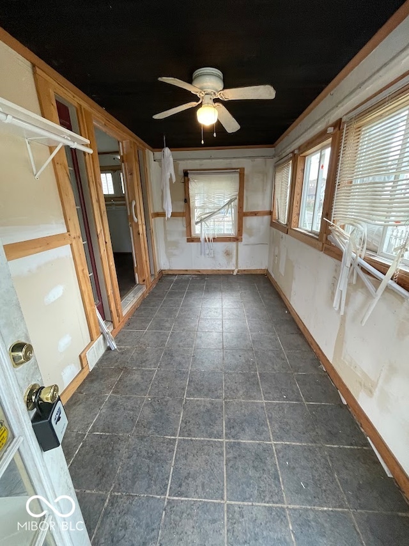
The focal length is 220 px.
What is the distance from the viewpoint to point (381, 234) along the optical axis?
4.68 ft

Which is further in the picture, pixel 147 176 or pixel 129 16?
pixel 147 176

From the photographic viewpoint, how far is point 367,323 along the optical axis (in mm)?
1446

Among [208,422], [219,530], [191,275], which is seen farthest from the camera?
[191,275]

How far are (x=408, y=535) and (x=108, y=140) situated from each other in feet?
20.7

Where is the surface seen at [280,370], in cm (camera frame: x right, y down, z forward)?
(69, 88, 198)

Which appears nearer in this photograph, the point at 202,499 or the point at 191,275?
the point at 202,499

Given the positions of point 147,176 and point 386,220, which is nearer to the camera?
point 386,220

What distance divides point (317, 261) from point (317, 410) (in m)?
1.29

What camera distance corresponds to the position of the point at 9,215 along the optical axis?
1294 mm

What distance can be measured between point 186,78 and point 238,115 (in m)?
0.96

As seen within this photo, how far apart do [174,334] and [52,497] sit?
1.86 metres

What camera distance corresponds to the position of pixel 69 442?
56.0 inches

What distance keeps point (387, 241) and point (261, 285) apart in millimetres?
2566

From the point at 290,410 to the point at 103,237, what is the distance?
229 centimetres

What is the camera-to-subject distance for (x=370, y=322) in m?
1.42

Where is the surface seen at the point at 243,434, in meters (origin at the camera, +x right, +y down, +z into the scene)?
(0.25, 1.06, 1.44)

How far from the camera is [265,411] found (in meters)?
1.60

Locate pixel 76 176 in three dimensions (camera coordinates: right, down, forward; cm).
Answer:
(-120, -90, 205)

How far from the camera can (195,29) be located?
1.25 m

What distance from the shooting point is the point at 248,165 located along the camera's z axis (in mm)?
4012

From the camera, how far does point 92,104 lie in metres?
2.09

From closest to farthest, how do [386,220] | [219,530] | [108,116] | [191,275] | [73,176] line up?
[219,530] → [386,220] → [73,176] → [108,116] → [191,275]
